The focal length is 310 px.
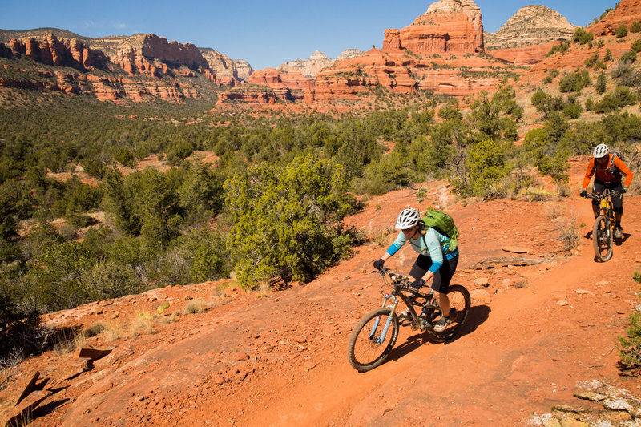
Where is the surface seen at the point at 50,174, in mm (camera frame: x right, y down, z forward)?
(-38321, -5564, 44281)

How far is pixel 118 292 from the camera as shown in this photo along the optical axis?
12.1 metres

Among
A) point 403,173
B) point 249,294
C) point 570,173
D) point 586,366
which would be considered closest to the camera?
point 586,366

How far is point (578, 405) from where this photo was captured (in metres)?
2.58

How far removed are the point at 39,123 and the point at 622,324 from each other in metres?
95.1

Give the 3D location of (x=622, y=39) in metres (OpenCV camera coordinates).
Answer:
(30.56, -17.61, 31.66)

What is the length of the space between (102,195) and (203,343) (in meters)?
36.8

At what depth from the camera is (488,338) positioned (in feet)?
14.2

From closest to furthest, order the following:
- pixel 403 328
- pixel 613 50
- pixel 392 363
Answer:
pixel 392 363 < pixel 403 328 < pixel 613 50

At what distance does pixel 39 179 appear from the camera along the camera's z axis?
37000mm

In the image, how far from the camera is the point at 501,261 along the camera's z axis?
657 cm

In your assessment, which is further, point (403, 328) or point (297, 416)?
point (403, 328)

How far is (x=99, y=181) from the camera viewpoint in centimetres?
4100

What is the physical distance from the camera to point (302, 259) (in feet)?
31.3

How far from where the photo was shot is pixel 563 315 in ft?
14.5

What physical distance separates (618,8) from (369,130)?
29.4 m

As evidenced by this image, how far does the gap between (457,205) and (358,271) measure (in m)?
5.72

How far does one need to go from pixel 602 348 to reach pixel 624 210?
6553 mm

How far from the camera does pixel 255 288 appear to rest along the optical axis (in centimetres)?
953

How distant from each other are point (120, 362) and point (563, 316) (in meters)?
7.14

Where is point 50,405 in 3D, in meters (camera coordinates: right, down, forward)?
(-3.68, 2.62, 4.26)
